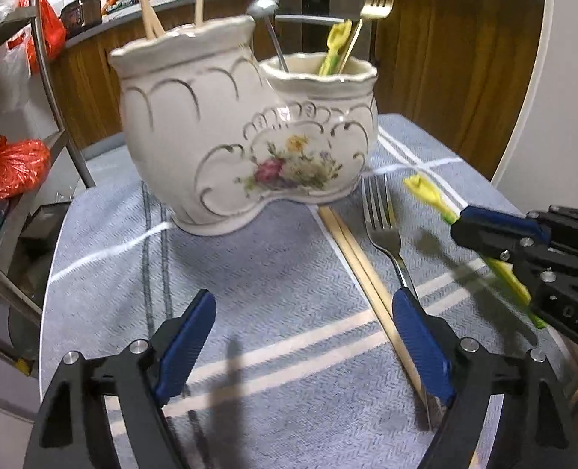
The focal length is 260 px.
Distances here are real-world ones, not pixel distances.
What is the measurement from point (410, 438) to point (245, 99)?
18.8cm

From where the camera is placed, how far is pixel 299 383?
4.52 inches

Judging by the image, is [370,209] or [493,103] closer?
[370,209]

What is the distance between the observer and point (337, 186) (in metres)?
0.181

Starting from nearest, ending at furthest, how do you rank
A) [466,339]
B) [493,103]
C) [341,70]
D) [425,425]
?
[466,339], [425,425], [341,70], [493,103]

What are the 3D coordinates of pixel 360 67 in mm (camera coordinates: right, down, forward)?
(50, -119, 155)

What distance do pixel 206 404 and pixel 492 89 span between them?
1.669 feet

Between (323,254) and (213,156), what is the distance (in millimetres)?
89

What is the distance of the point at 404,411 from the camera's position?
0.327 feet

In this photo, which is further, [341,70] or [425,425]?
[341,70]

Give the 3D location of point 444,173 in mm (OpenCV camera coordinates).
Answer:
(151, -59, 220)

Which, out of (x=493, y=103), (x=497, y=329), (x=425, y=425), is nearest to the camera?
(x=425, y=425)

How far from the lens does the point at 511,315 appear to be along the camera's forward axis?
0.403ft

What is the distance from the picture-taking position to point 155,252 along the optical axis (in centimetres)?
16.9

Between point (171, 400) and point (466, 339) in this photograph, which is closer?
point (466, 339)

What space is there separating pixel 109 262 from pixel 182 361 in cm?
13.0

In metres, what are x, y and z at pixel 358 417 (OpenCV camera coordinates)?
(0.032, 0.088, 0.101)

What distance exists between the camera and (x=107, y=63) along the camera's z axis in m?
0.934

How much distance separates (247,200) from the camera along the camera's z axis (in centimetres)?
16.7

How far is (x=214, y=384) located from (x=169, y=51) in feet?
0.518

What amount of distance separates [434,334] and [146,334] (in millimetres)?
146

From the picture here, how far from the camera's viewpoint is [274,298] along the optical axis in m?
0.147

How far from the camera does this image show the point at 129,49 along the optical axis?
81 millimetres
